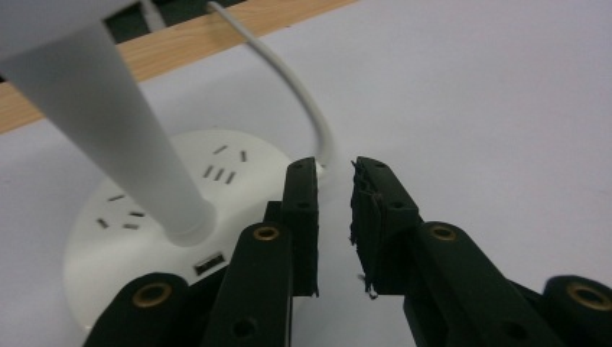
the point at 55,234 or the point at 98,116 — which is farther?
the point at 55,234

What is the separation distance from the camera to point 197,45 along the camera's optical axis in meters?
0.295

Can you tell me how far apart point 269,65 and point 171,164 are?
0.167 meters

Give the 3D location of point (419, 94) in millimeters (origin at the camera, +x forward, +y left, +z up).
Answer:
(229, -83, 58)

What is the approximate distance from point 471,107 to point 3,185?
314mm

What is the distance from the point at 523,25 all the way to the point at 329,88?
186 millimetres

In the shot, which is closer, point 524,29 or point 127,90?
point 127,90

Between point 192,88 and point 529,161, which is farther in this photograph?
point 192,88

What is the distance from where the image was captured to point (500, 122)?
213mm

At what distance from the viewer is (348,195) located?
0.185 m

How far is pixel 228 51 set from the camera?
0.262m

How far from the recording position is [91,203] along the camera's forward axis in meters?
0.153

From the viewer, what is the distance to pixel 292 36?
270 millimetres

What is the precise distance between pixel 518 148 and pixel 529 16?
0.157m

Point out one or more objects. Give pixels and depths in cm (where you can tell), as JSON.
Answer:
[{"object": "slanted white stem", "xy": [114, 122], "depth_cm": 8.2}, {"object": "white cord", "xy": [296, 87]}]

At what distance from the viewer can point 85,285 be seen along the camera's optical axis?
5.20 inches

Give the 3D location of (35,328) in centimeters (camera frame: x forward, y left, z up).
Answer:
(15.2, 13.2, -7.5)

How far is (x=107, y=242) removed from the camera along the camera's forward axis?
5.58 inches
